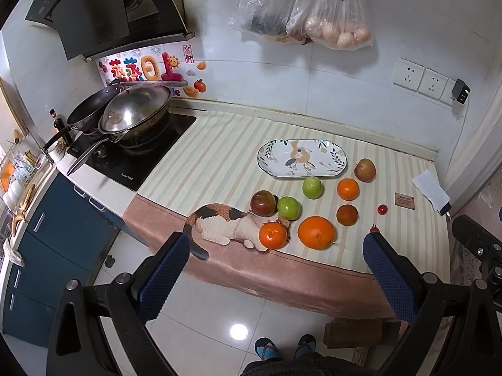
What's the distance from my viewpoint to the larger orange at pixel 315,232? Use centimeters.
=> Maybe 44.2 cm.
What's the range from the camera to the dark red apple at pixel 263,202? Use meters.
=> 0.507 m, roughly.
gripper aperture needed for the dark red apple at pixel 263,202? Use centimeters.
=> 6.4 cm, roughly.
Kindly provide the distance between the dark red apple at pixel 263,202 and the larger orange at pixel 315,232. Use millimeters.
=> Around 144 mm.
